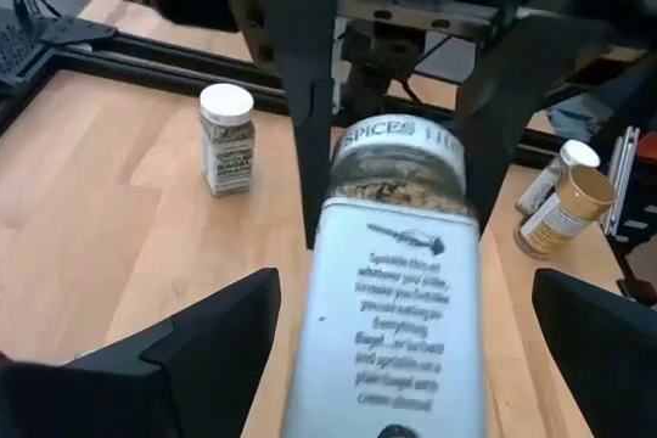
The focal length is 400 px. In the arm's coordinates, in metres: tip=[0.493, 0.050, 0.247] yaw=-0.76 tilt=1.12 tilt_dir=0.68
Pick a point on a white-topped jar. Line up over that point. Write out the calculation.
White-topped jar: pixel (386, 383)
Spot straight below the gripper: (405, 291)
Offset right in the image ≈ -0.009 m
Offset up in the image ≈ -0.031 m
Image right, in the arm's axes = (cos(yaw), sin(yaw)) = (cos(-0.76), sin(-0.76)) = (0.725, -0.689)
Image up, in the arm's axes = (-sin(yaw), cos(yaw)) = (0.689, 0.725)
Move = offset right × image right + offset up × image up = -0.009 × (0.725, -0.689) + (-0.031) × (0.689, 0.725) = (-0.028, -0.016) m
Goal = tip + move = (0.493, 0.050) + (-0.028, -0.016) = (0.465, 0.034) m
Length of the move = √((-0.028)² + (-0.016)²) = 0.032 m
Already lined up (within 0.02 m)? 0.032 ≥ 0.02, so no
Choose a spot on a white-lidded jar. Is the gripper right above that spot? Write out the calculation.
White-lidded jar: pixel (226, 102)
Spot straight below the gripper: (405, 291)
Offset right in the image ≈ -0.108 m
Offset up in the image ≈ 0.250 m
Image right, in the arm's axes = (cos(yaw), sin(yaw)) = (cos(-0.76), sin(-0.76)) = (0.725, -0.689)
Image up, in the arm's axes = (-sin(yaw), cos(yaw)) = (0.689, 0.725)
Move = offset right × image right + offset up × image up = -0.108 × (0.725, -0.689) + 0.250 × (0.689, 0.725) = (0.094, 0.256) m
Goal = tip + move = (0.493, 0.050) + (0.094, 0.256) = (0.587, 0.306) m
Length of the move = √(0.094² + 0.256²) = 0.273 m
Lined up (within 0.02 m)? 0.273 ≥ 0.02, so no
